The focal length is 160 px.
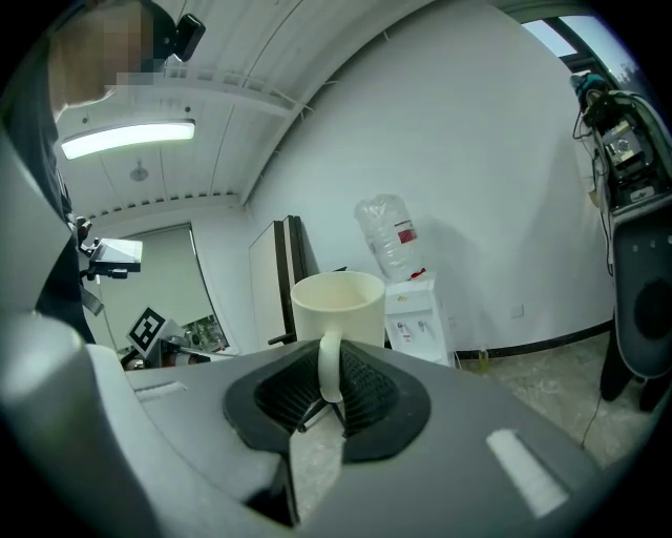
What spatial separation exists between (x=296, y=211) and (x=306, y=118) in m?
1.076

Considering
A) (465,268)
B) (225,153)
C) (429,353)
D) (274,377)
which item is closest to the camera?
(274,377)

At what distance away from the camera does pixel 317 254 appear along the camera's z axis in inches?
66.45

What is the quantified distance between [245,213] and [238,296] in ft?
4.803

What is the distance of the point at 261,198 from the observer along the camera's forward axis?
222.5cm

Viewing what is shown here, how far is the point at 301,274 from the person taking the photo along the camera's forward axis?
62.54 inches

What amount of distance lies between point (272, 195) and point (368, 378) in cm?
237.7

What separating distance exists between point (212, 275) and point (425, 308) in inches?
102.58

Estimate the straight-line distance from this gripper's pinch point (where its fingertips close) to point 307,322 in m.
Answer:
0.018

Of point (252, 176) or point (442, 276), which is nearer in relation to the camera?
point (442, 276)

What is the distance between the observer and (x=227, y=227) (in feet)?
7.580

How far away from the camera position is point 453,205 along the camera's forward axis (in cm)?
81.2

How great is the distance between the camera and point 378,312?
0.372 feet

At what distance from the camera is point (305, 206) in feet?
5.450

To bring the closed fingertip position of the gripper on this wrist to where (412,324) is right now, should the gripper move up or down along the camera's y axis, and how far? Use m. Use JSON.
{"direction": "down", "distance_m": 0.245}

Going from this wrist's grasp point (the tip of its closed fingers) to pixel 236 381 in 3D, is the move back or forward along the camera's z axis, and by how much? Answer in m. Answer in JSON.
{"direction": "back", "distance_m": 0.054}

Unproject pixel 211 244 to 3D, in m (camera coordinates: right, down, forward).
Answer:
(-1.911, -0.305, 2.094)

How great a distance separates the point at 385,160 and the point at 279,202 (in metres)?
1.443

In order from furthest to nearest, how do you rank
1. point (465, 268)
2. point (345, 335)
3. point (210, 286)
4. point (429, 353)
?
point (210, 286)
point (465, 268)
point (429, 353)
point (345, 335)

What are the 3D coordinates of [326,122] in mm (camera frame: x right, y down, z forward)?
(-85, -1367, 1231)

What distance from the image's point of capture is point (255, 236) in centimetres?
256.6

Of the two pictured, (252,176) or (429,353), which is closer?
(429,353)

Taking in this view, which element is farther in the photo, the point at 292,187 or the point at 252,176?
the point at 252,176

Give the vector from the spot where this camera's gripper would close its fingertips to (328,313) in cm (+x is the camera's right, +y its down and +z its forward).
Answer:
(0.2, -1.9, 0.0)

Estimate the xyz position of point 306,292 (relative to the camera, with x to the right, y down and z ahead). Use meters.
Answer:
(-0.025, 0.025, 0.135)

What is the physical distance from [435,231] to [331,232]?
90.6 cm

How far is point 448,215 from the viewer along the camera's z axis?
845 mm
